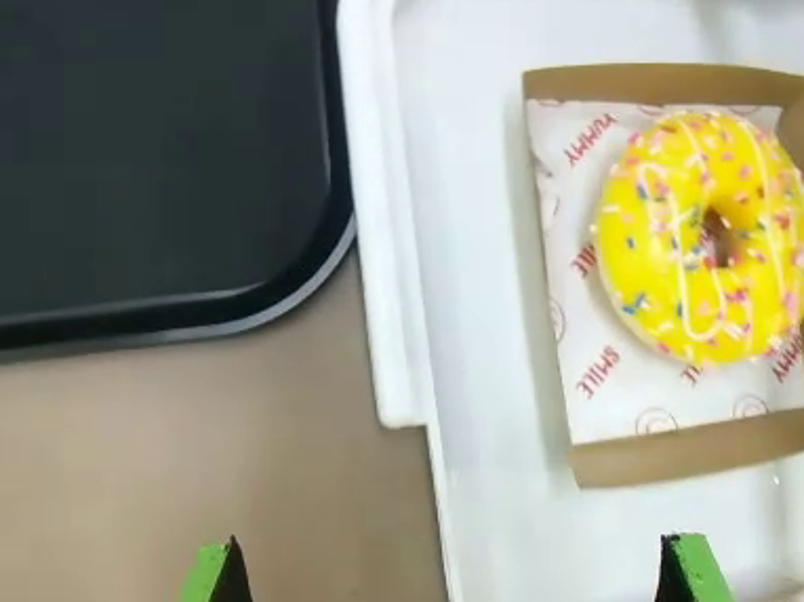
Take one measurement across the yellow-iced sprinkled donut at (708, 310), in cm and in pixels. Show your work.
Actual size ≈ 8.3 cm
Opposite edges: (681, 115), (735, 359)
Size in pixels = √((735 - 681)² + (359 - 115)²) = 250 px
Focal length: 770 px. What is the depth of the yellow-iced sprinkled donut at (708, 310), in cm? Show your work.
Distance from the camera = focal length × actual size / size in pixels = 770 × 8.3 / 250 = 25.6 cm
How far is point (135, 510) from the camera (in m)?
0.236
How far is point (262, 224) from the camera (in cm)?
23.1
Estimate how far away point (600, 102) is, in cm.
25.3
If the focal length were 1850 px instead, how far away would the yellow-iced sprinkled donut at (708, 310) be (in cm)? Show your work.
Distance from the camera = focal length × actual size / size in pixels = 1850 × 8.3 / 250 = 61.4 cm
